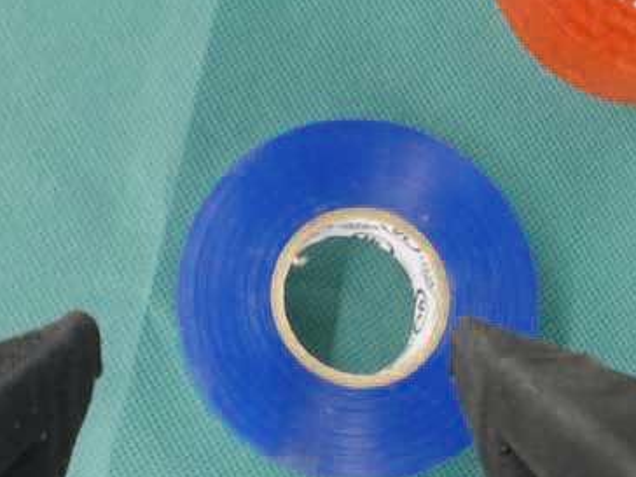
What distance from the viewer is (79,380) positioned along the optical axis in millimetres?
156

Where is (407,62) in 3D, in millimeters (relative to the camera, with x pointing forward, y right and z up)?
(261, 20, 40)

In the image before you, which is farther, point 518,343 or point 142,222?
point 142,222

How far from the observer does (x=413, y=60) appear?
262 millimetres

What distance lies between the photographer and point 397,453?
0.226 meters

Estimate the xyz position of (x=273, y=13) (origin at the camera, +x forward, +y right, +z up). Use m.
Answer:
(0.259, -0.010, 0.051)

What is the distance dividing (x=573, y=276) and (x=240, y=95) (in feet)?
0.280

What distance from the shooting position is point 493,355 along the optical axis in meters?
0.142

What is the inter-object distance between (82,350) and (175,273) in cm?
8.8

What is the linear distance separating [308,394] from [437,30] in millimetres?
92

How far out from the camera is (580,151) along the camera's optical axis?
0.865ft

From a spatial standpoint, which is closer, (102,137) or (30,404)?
(30,404)

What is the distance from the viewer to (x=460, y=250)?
236 mm

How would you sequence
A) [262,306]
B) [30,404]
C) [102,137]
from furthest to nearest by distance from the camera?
1. [102,137]
2. [262,306]
3. [30,404]

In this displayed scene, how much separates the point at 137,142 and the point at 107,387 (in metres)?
0.054

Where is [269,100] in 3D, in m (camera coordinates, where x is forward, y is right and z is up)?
(0.255, -0.011, 0.031)

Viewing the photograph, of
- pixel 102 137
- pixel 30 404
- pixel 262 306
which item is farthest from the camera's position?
pixel 102 137

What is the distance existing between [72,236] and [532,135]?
0.106 m

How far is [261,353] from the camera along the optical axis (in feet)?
0.739

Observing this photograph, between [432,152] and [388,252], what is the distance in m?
0.026

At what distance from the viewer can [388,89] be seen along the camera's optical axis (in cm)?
25.9

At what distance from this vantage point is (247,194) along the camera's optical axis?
0.230 m
